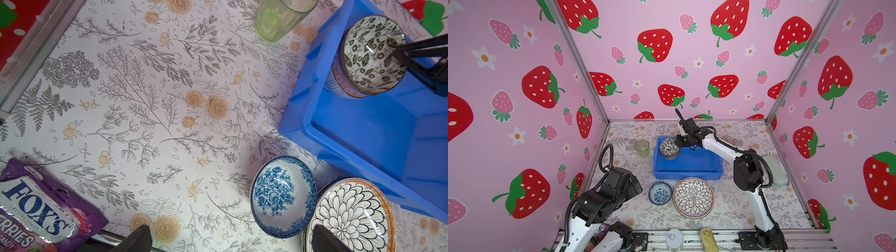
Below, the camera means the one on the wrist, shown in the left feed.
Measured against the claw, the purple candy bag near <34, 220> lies left.
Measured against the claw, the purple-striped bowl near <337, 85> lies right.
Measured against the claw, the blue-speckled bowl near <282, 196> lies right.
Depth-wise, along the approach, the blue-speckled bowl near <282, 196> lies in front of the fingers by 6.6 in.
